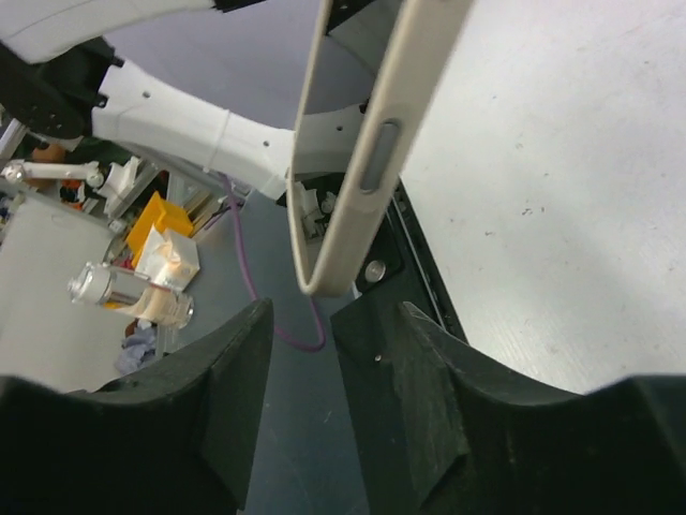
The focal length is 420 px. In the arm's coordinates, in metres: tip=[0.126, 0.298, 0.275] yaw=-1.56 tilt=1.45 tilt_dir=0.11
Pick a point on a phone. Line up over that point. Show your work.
Phone: at (329, 258)
Going straight down, the gripper lands at: (570, 418)
Offset right in the image ≈ 0.026 m (as if seen from straight overhead; perspective puts the point's pixel left of the landing spot)
Offset up in the image ≈ -0.003 m
Image right, in the arm's axes = (cos(yaw), sin(yaw)) = (cos(-1.56), sin(-1.56)) = (0.011, -1.000)
Image up, in the arm's axes = (-sin(yaw), cos(yaw)) = (1.000, 0.011)
Move = offset right * image right + offset up * image up = 0.026 * (0.011, -1.000) + (-0.003) * (1.000, 0.011) = (-0.003, -0.026) m
Goal = tip + move = (0.126, 0.298) + (-0.003, -0.026) = (0.123, 0.272) m
Length of the move = sqrt((-0.003)^2 + (-0.026)^2) = 0.026 m
Lined up before moving (within 0.02 m)? 0.026 >= 0.02, so no
